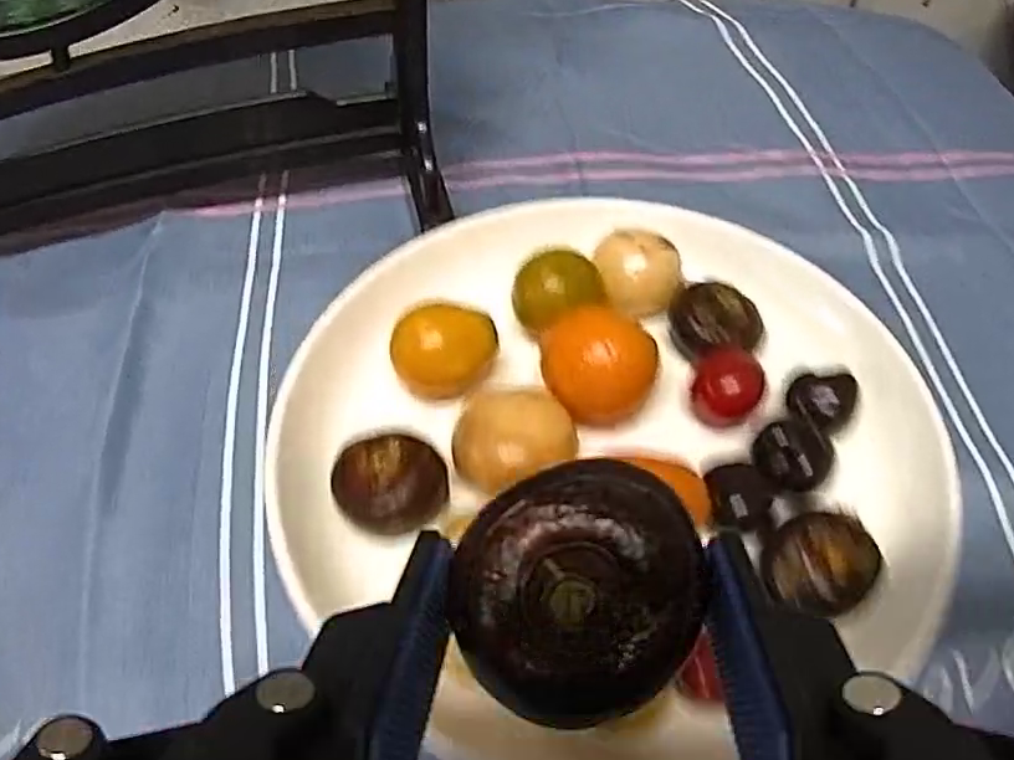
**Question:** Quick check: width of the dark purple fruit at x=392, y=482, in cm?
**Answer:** 4.2cm

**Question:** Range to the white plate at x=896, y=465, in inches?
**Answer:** 11.2in

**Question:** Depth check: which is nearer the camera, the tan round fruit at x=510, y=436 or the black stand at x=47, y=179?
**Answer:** The tan round fruit

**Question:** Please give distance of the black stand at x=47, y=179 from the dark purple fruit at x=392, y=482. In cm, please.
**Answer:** 25.9cm

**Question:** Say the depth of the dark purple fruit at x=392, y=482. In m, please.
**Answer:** 0.254m

